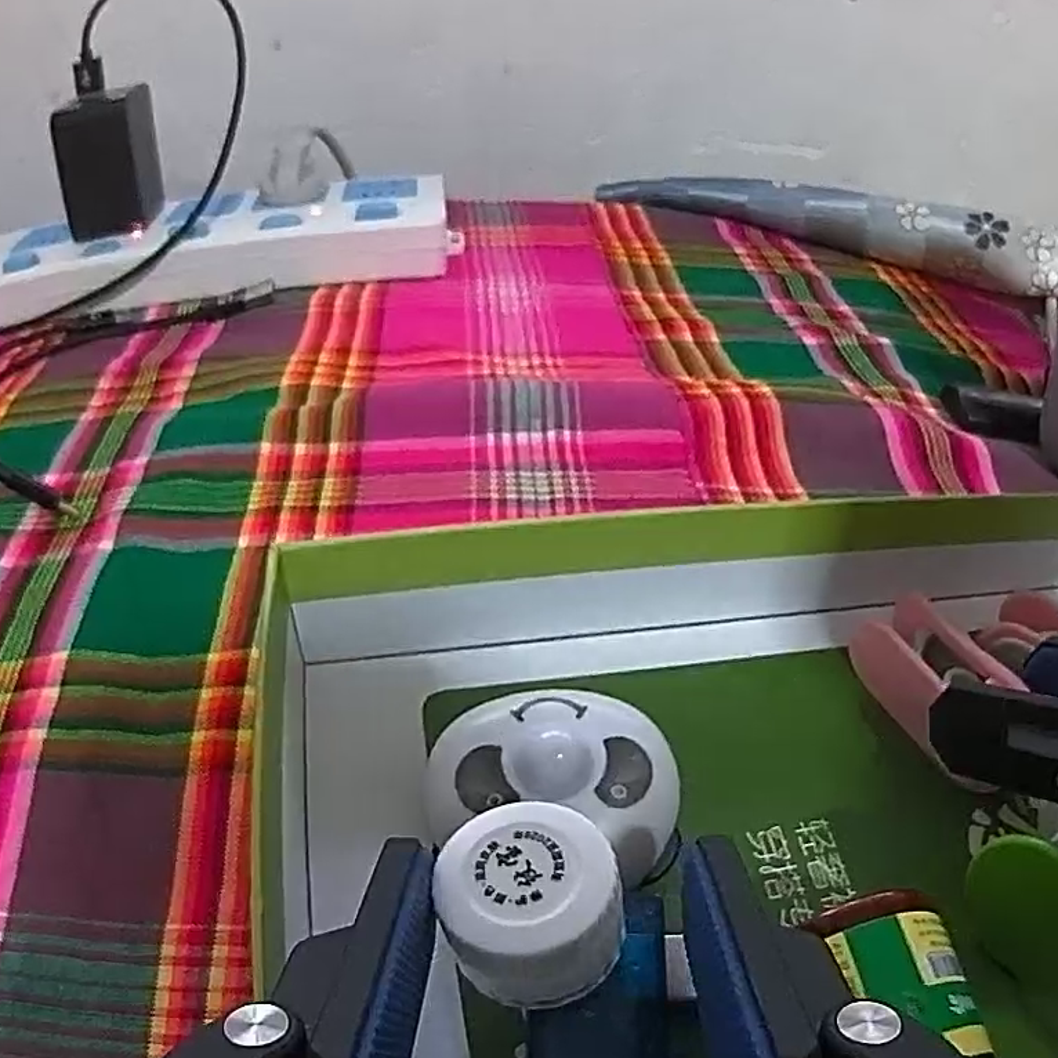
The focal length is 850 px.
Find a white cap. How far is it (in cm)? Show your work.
Position in the image: (531, 902)
Edges: (437, 910), (623, 900)
Span in the image = sqrt((623 - 437)^2 + (910 - 900)^2) = 186 px
Actual span: about 2.5 cm
Depth = focal length * actual span / span in the image = 850 * 2.5 / 186 = 11.4 cm
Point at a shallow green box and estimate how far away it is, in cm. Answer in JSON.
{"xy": [692, 546], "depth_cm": 17.7}
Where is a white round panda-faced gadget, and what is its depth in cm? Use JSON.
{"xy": [550, 767], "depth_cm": 14.2}
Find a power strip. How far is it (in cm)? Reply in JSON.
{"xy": [180, 254], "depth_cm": 30.2}
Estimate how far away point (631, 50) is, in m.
0.45
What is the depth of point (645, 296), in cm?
32.8
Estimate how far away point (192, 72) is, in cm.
41.1
